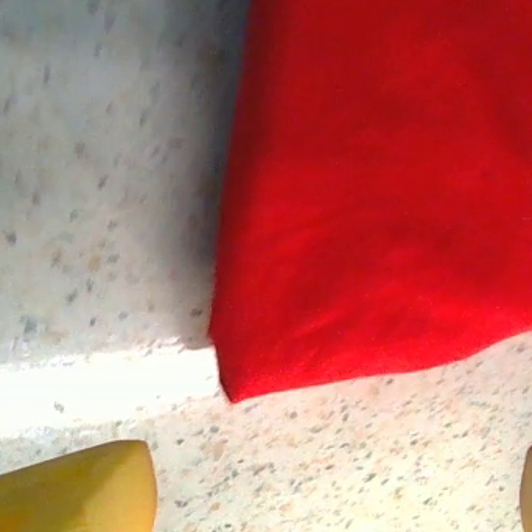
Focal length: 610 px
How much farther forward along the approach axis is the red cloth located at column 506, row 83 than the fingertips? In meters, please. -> 0.084m
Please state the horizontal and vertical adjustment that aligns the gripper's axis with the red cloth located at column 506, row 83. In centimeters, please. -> 4.1cm to the right / 4.3cm up
